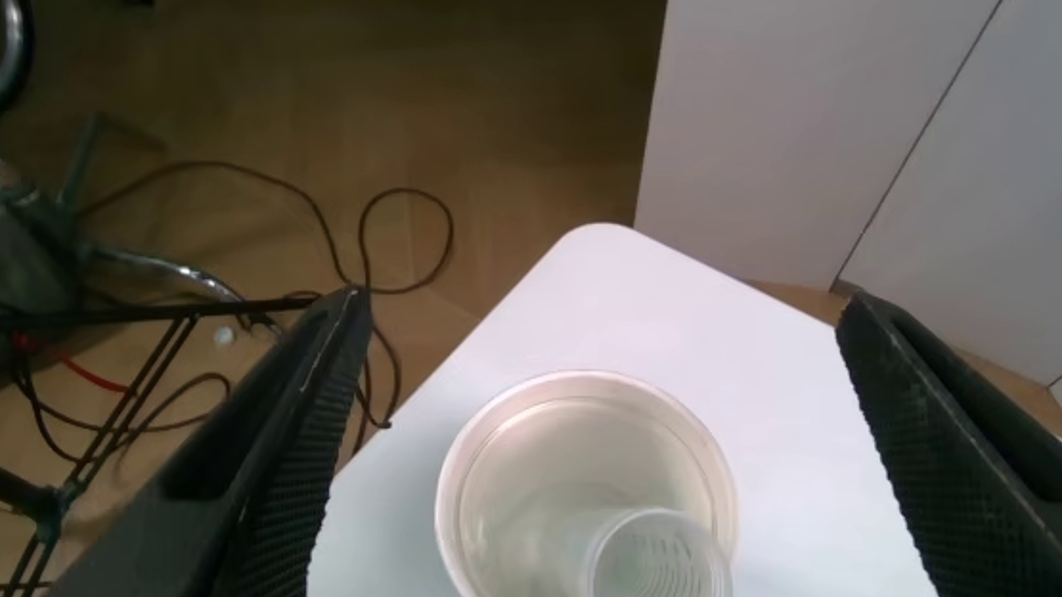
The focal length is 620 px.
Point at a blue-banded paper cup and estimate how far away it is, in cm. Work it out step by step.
Pixel: (586, 496)
Edges: (436, 501), (738, 527)
Size in pixels = √((738 − 436)² + (527 − 501)²) = 303 px
Actual size ≈ 7.7 cm
Distance = focal length × actual size ÷ size in pixels = 620 × 7.7 ÷ 303 = 15.8 cm
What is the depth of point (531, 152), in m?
1.564
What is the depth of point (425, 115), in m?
1.656
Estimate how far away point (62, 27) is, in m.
1.938
